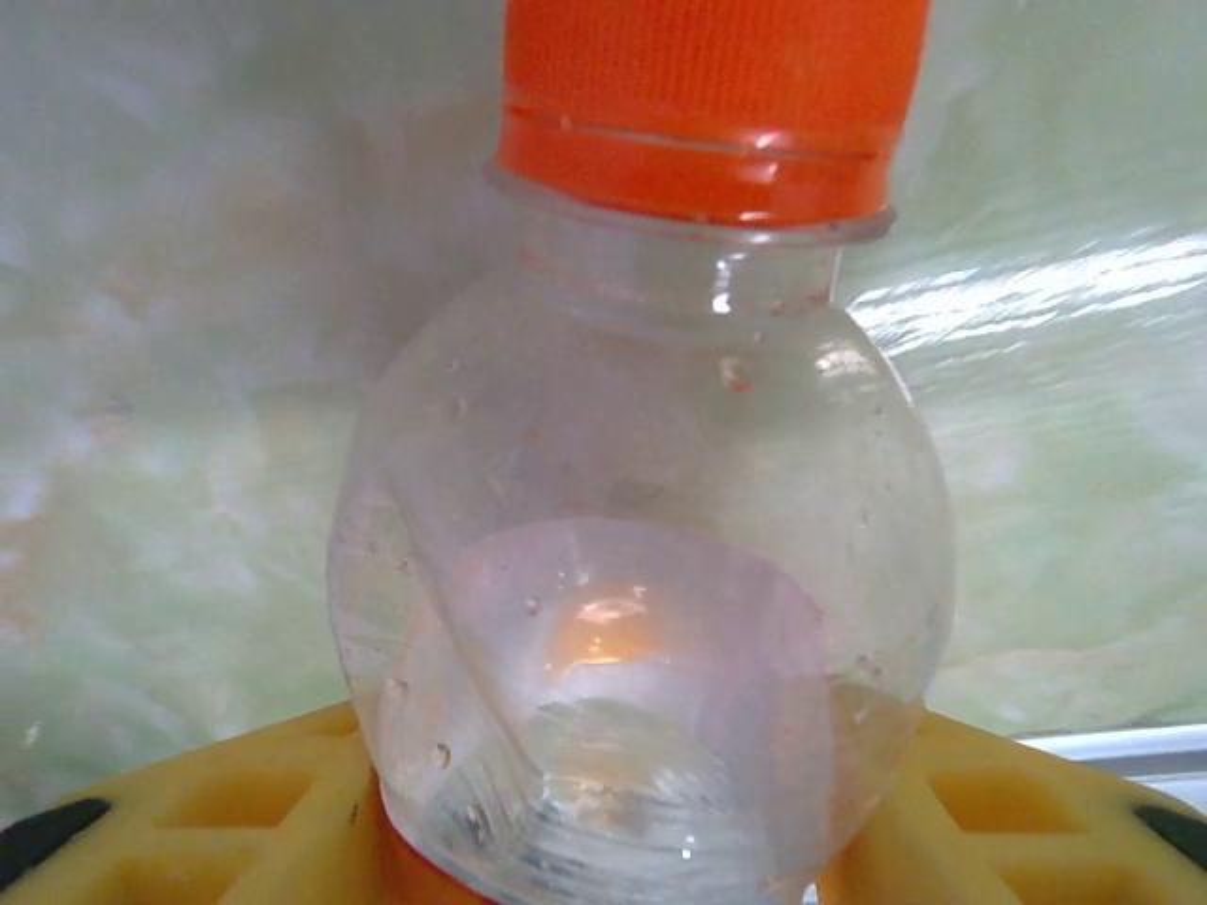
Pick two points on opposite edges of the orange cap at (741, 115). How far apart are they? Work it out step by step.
True size ≈ 5.6 cm
Edge pixels: (502, 115), (908, 115)
Size in pixels = 908 - 502 = 406 px
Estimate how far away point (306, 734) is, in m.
0.077
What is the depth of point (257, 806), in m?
0.071
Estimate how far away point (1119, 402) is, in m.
0.121
